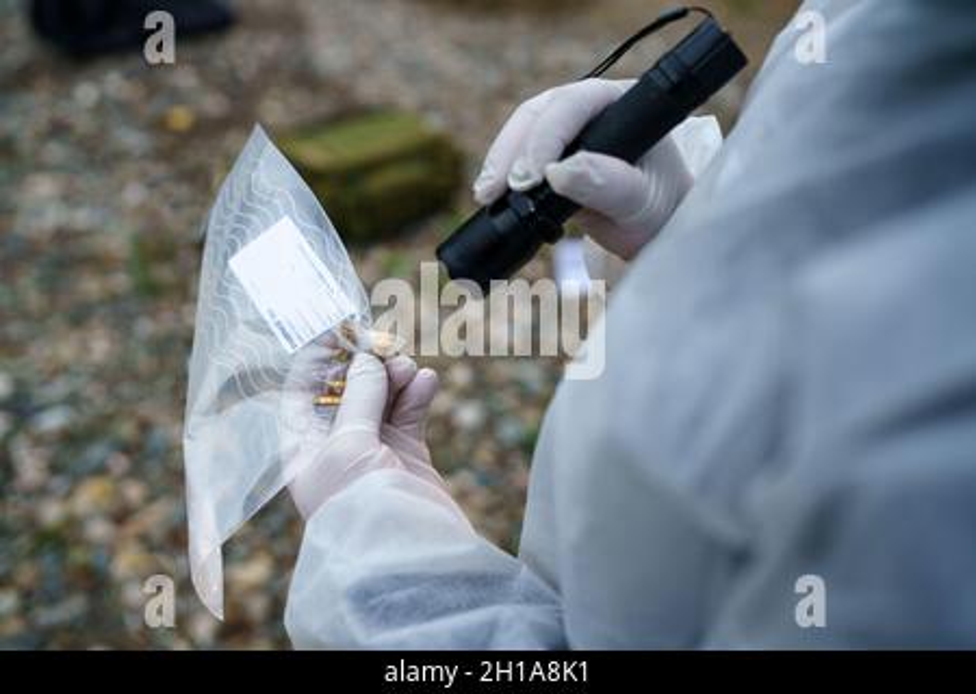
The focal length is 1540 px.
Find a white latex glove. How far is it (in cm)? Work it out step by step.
Location: (588, 172)
Edges: (502, 129), (677, 204)
Size in pixels = √((677 - 502)² + (204 - 129)²) = 190 px
Real size ≈ 9.9 cm
Depth = focal length · real size / size in pixels = 1540 · 9.9 / 190 = 80.2 cm
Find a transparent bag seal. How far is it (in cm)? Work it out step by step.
Location: (254, 361)
Edges: (220, 617), (276, 148)
Size in pixels = √((276 - 220)² + (617 - 148)²) = 472 px
Real size ≈ 23.9 cm
Depth = focal length · real size / size in pixels = 1540 · 23.9 / 472 = 78.0 cm
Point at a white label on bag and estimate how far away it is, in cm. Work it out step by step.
Location: (289, 285)
Edges: (259, 237), (319, 335)
Size in pixels = √((319 - 259)² + (335 - 237)²) = 115 px
Real size ≈ 5.8 cm
Depth = focal length · real size / size in pixels = 1540 · 5.8 / 115 = 77.7 cm
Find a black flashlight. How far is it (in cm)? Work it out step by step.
Location: (601, 135)
Edges: (452, 278), (727, 33)
Size in pixels = √((727 - 452)² + (278 - 33)²) = 368 px
Real size ≈ 18.0 cm
Depth = focal length · real size / size in pixels = 1540 · 18.0 / 368 = 75.3 cm
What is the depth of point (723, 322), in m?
0.551
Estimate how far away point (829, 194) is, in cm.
55.7
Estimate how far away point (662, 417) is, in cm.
55.3
